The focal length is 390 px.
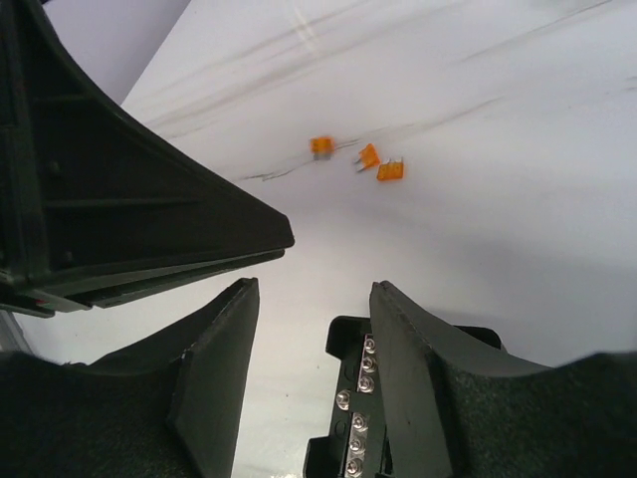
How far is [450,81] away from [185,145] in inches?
11.57

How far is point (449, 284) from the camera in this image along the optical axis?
0.23m

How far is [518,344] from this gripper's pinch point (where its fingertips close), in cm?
12.1

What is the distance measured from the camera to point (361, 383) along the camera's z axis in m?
0.20

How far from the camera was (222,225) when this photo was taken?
0.14m

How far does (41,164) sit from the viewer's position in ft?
0.38

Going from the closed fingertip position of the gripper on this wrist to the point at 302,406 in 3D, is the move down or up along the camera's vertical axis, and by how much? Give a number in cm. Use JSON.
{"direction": "down", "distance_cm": 8.5}

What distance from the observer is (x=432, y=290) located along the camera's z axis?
0.23m

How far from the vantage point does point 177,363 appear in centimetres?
7.0

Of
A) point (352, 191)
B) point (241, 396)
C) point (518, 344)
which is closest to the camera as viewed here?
point (241, 396)

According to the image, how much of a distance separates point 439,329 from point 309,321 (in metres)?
0.18

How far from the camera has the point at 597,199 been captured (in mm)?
206

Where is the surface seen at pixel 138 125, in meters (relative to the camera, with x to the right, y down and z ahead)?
(-0.063, -0.040, 0.134)

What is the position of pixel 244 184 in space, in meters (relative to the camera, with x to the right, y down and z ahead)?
(-0.071, -0.052, 0.360)

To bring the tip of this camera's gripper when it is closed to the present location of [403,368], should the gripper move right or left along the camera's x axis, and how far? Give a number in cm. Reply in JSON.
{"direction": "right", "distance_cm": 2.5}

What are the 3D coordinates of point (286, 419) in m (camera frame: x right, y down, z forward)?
(-0.022, 0.111, 0.244)

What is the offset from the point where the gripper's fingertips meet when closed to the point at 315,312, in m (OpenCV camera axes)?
(0.001, 0.030, 0.116)

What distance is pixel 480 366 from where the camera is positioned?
6.9 centimetres

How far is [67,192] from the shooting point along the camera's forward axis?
0.12 meters

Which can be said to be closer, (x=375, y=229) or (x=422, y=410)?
(x=422, y=410)

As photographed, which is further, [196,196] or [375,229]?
[375,229]

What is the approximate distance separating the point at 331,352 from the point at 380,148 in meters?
0.16

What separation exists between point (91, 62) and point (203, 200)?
620mm

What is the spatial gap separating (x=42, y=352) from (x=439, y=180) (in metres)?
0.45

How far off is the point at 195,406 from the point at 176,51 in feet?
2.00

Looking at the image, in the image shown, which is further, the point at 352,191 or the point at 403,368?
the point at 352,191

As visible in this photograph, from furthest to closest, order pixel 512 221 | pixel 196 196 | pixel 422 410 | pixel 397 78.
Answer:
pixel 397 78 > pixel 512 221 > pixel 196 196 > pixel 422 410
